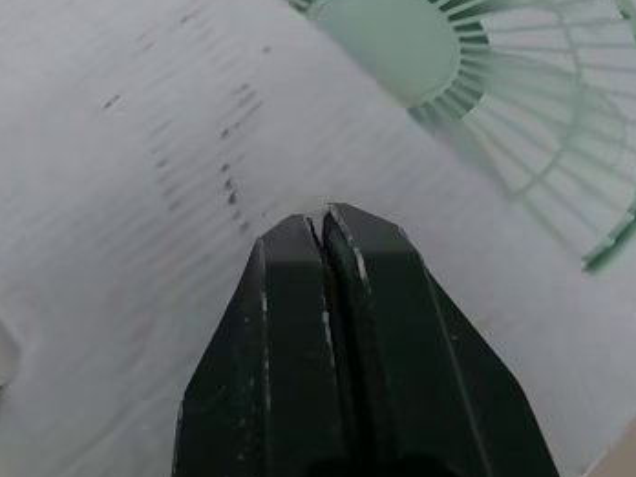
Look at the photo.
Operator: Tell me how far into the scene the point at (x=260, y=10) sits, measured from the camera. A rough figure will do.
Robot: 124 mm.
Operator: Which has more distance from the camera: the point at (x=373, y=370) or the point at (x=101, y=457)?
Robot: The point at (x=101, y=457).
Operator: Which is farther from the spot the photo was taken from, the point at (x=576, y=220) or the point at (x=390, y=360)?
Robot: The point at (x=576, y=220).
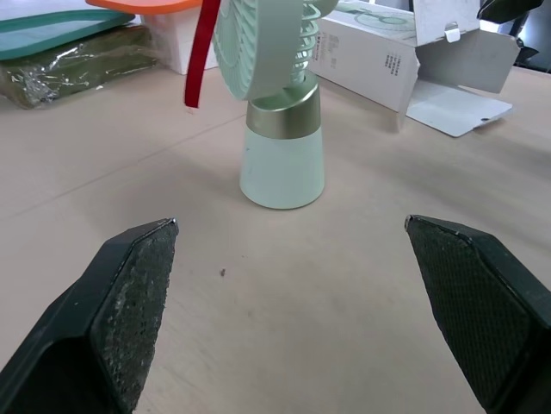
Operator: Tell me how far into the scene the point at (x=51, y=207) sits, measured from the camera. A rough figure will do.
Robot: 297 mm.
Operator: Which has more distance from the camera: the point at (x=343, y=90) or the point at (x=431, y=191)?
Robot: The point at (x=343, y=90).
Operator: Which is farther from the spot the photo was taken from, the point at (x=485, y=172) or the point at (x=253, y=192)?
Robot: The point at (x=485, y=172).
